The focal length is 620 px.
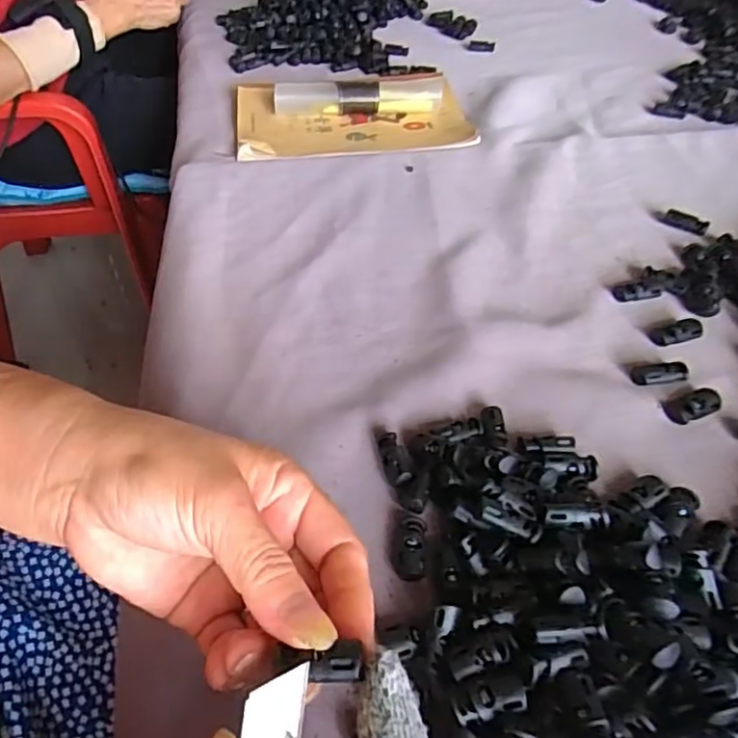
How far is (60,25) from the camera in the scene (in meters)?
0.618

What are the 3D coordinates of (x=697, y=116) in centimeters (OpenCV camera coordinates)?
(29.7, -23.7, 61.2)

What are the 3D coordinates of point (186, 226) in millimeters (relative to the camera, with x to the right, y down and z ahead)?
(-138, -108, 443)

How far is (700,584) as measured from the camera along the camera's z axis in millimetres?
298

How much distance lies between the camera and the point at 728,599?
0.302 metres

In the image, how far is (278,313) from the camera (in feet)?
1.288

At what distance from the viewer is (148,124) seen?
0.845 m

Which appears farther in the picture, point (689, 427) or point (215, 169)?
point (215, 169)

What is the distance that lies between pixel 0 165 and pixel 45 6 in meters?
0.247

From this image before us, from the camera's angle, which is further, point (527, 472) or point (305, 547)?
point (527, 472)

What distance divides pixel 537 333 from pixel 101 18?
2.018ft

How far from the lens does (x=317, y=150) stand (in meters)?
0.530

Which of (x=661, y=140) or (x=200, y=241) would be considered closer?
(x=200, y=241)

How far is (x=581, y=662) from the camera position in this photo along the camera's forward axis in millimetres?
257

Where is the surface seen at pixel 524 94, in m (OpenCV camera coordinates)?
(0.150, -0.274, 0.627)

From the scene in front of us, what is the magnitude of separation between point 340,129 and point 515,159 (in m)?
0.158

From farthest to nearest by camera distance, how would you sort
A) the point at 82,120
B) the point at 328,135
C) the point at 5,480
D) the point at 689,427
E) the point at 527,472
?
the point at 82,120
the point at 328,135
the point at 689,427
the point at 527,472
the point at 5,480

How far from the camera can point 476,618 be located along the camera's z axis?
10.58 inches

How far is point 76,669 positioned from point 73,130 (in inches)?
22.72

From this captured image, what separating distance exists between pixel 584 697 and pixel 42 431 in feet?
0.719

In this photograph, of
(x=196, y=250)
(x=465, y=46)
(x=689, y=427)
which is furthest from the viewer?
(x=465, y=46)

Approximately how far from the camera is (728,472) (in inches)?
13.84

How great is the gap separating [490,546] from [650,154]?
40.1 centimetres
